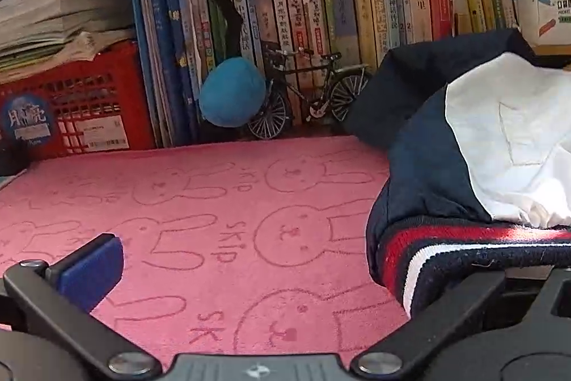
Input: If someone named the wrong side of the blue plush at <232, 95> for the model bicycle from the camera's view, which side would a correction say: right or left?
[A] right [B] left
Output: A
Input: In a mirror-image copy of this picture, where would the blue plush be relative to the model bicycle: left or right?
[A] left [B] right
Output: B
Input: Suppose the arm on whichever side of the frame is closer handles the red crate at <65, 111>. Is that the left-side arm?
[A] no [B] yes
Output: B
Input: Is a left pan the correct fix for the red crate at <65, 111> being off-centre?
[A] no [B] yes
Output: B
